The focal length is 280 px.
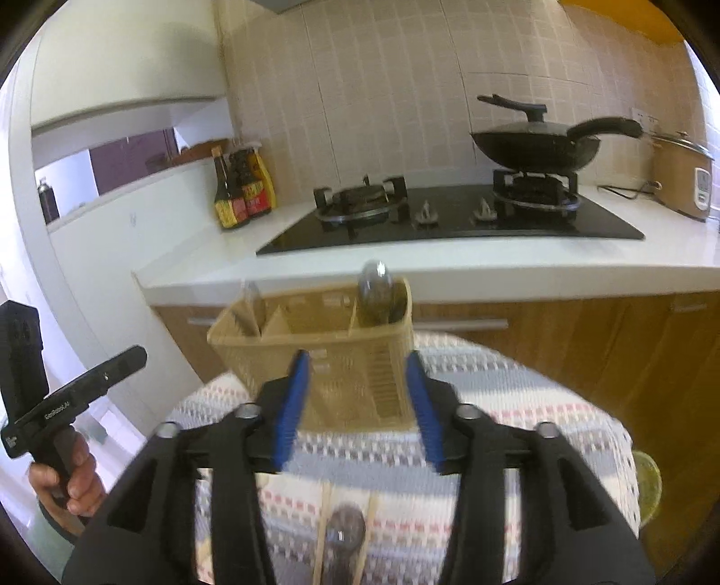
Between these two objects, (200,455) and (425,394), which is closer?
(200,455)

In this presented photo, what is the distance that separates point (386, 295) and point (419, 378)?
147mm

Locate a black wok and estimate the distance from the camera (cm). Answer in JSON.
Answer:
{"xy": [536, 146], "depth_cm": 36.8}

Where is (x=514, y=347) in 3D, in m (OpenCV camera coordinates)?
(0.239, 0.084, 0.372)

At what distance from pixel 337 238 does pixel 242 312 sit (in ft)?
0.790

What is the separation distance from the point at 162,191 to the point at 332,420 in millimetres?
731

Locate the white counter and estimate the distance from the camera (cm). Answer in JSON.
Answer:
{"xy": [216, 265], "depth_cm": 51.3}

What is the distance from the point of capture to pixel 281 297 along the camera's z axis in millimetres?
276

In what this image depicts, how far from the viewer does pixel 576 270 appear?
26.9cm

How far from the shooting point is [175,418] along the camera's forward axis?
328mm

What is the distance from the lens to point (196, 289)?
461 mm

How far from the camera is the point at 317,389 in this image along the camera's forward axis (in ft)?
0.775

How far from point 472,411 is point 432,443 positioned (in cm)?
1.6

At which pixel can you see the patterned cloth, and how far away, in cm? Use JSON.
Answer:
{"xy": [540, 405], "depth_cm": 23.6}

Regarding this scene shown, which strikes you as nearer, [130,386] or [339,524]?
[339,524]

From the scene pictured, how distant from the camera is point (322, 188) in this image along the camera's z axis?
25.53 inches

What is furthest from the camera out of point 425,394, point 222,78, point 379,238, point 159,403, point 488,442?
point 222,78

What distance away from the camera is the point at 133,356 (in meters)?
0.153

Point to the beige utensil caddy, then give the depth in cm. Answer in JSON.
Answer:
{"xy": [315, 342], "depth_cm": 20.1}

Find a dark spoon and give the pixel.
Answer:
(344,533)

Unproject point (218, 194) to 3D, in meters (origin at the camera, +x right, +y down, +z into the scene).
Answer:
(-0.430, -0.300, 0.733)

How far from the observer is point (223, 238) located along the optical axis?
715 millimetres
